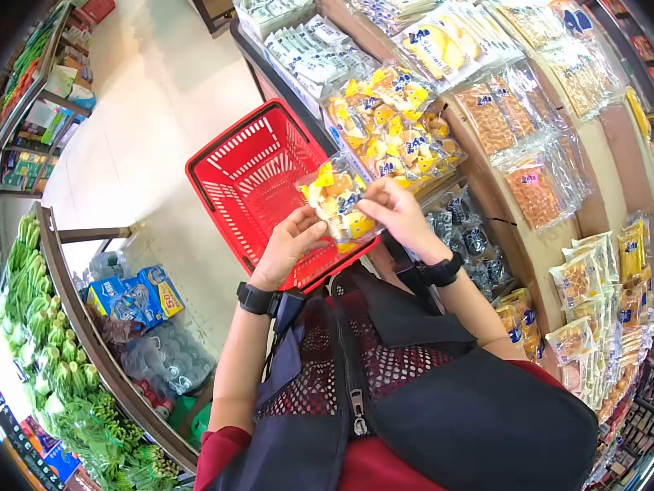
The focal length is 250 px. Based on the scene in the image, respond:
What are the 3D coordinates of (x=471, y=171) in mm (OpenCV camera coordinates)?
(306, -163, 457)

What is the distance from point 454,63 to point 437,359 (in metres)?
0.46

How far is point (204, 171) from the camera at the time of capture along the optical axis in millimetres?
647

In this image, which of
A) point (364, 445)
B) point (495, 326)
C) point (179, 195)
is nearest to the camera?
point (364, 445)

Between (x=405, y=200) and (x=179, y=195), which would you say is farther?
(x=179, y=195)

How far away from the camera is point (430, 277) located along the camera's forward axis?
1.096 ft

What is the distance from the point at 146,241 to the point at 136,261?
19.3cm

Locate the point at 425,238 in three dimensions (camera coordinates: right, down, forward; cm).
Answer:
(13.2, -1.0, 32.1)

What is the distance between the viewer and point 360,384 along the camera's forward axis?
18.0 centimetres

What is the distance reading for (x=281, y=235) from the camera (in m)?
0.34

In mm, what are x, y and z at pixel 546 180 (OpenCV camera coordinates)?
(406, -128, 322)

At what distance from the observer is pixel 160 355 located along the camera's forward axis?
1.02m

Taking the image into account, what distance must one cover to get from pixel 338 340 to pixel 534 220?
436 millimetres

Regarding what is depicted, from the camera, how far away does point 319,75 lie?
45.3 cm

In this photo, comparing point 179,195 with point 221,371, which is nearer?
point 221,371

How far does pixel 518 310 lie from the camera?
0.46 metres

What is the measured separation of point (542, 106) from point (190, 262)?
5.647 feet

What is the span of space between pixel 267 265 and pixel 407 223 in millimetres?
196

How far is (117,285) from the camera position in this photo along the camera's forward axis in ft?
3.04

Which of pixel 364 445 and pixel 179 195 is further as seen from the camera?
pixel 179 195

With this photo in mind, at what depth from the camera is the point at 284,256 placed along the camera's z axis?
12.96 inches

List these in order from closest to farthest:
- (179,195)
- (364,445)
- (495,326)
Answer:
(364,445), (495,326), (179,195)

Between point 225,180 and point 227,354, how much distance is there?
0.61m
